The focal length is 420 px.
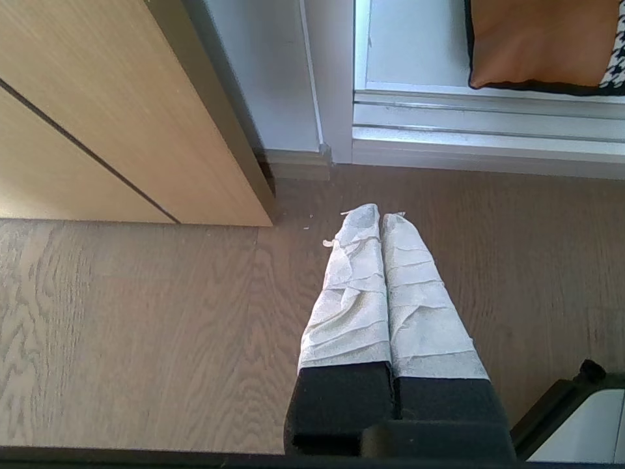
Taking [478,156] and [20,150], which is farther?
[478,156]

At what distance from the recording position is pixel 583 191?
2.317 feet

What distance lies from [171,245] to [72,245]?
167 millimetres

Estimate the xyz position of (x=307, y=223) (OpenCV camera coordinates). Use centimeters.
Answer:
(-0.7, -1.8, 72.3)

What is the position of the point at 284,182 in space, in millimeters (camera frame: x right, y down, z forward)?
(-48, -90, 746)

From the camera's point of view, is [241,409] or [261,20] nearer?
[261,20]

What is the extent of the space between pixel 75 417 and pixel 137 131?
0.49 meters

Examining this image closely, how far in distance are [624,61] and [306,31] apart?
1.552 feet

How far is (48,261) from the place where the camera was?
0.73 m

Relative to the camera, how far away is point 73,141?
44.2 cm

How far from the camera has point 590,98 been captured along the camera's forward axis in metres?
0.67

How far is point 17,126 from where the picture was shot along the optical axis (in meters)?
0.42

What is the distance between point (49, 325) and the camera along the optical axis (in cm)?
69.7

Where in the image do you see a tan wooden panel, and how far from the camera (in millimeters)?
(48, 110), 387 millimeters

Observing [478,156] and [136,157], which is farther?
[478,156]

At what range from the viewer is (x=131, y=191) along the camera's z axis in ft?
1.89

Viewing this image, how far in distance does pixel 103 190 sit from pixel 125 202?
0.05m

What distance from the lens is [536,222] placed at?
2.288ft
